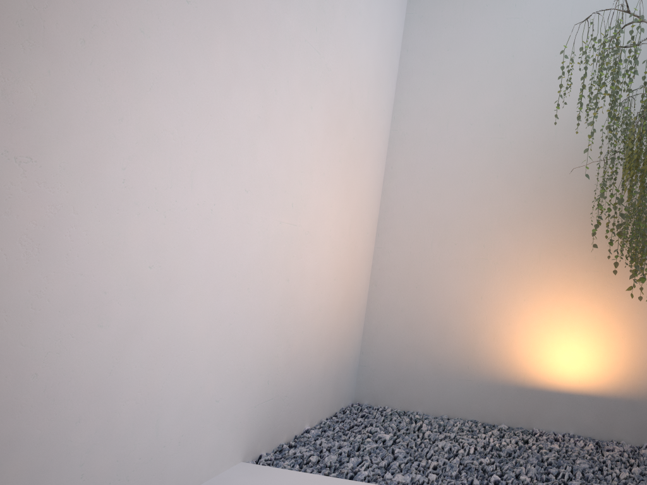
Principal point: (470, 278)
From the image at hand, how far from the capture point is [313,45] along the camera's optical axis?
2.62 m

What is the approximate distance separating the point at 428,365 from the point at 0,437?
269cm

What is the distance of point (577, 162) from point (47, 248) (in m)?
3.09

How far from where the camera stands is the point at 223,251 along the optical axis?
211cm

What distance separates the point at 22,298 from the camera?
4.32 feet

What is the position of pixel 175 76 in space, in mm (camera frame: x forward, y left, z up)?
(1729, 982, 657)

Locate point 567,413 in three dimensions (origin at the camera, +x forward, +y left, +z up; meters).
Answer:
(3.71, -0.68, -0.95)

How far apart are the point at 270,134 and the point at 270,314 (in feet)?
2.72

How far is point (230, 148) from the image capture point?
206cm

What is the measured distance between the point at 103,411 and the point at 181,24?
1243 millimetres

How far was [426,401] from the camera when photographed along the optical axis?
384cm

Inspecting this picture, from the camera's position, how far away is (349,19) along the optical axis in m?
2.99

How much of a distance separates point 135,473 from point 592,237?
2.63 m

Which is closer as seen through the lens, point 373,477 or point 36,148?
point 36,148

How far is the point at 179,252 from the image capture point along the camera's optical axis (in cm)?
186

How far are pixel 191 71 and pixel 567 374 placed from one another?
2.87 metres

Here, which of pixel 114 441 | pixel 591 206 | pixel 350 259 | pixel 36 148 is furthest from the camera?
pixel 591 206

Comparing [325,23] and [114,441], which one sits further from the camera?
[325,23]

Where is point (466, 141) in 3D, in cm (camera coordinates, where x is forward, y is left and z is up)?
(386, 7, 99)

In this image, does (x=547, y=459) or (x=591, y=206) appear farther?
(x=591, y=206)

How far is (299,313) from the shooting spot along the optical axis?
2.85 m

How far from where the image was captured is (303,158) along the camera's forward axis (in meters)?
2.67

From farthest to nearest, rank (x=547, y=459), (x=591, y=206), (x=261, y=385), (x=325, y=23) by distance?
(x=591, y=206)
(x=547, y=459)
(x=325, y=23)
(x=261, y=385)
